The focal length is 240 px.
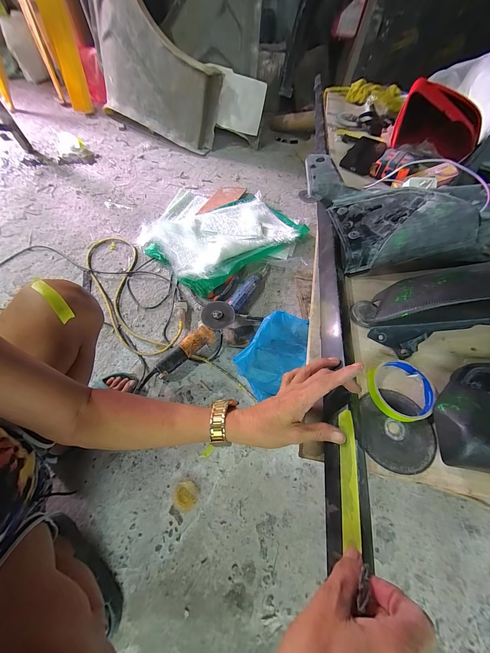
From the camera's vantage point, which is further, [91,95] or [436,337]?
[91,95]

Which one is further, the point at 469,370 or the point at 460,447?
the point at 469,370

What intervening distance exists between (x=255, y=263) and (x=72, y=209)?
2.765 ft

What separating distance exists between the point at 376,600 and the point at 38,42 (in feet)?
8.336

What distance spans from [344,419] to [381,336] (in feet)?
0.458

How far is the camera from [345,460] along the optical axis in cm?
27.2

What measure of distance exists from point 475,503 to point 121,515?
87.5 cm

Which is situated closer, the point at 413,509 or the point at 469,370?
the point at 469,370

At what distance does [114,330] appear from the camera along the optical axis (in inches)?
30.67

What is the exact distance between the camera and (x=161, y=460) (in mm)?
618

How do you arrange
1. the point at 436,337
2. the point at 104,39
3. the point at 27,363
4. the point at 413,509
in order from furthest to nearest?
the point at 104,39 → the point at 413,509 → the point at 436,337 → the point at 27,363

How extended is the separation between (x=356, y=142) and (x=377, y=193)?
346 millimetres

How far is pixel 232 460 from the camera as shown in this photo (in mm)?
627

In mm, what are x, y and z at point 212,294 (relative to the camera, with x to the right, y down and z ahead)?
(-116, -114, 859)

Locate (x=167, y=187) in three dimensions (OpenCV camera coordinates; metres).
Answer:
(-0.385, -0.691, 1.185)

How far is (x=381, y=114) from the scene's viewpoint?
2.454 feet

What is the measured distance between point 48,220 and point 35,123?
0.855 meters

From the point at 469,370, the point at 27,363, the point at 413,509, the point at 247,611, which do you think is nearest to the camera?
the point at 27,363

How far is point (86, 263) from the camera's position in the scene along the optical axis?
2.964ft

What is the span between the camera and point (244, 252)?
0.940 metres

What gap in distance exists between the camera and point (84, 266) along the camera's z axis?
889mm

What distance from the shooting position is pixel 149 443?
0.309 m

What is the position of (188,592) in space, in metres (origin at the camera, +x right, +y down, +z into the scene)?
(-0.119, 0.561, 0.503)
